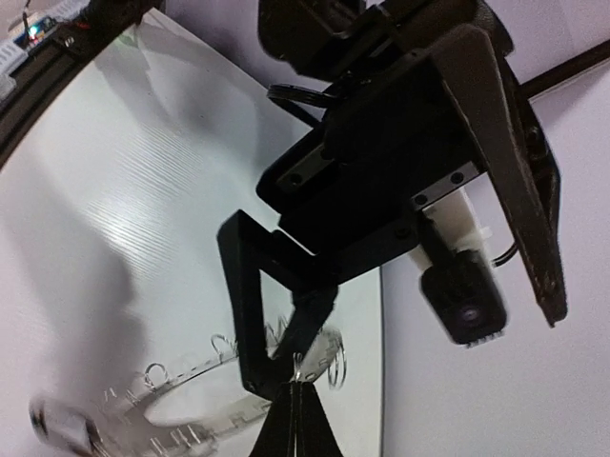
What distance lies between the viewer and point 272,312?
45.7 centimetres

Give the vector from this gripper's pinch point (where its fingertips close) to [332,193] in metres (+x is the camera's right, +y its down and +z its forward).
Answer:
(0.015, -0.067, 0.046)

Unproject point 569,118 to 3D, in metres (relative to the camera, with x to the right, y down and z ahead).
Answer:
(0.616, -0.249, 0.528)

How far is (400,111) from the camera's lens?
98 millimetres

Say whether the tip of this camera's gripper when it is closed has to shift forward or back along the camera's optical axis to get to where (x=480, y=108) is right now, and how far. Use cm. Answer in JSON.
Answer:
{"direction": "back", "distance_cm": 2.0}

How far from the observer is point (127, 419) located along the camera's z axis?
0.264 m

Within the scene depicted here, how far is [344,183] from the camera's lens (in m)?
0.134

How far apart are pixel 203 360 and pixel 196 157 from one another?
288 millimetres

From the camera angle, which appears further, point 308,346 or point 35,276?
point 35,276

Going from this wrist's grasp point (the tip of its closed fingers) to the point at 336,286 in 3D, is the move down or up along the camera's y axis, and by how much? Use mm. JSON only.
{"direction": "up", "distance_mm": 21}

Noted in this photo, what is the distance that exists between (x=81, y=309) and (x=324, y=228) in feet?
0.910

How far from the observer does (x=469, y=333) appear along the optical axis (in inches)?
6.03

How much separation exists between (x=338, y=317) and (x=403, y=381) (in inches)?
8.20

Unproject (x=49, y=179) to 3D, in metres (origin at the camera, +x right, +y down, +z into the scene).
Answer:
(-0.279, -0.055, 0.292)

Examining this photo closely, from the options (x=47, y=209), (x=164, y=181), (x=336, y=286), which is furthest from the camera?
(x=164, y=181)

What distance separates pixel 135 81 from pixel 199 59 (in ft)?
0.561

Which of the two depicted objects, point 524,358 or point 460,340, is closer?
point 460,340

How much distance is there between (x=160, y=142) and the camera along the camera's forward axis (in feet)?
1.401

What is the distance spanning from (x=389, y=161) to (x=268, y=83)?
65.6 centimetres

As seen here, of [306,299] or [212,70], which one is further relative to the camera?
[212,70]

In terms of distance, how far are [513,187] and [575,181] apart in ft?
2.113

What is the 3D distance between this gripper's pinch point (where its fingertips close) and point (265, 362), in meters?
0.030

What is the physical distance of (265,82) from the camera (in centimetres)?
69.2

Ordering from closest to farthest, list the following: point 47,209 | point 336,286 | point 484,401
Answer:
point 336,286 < point 47,209 < point 484,401

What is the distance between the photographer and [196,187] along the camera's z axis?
44.8 cm

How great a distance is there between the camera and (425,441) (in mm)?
488

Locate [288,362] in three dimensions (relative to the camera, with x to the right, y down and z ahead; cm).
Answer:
(-0.3, 5.5, 12.7)
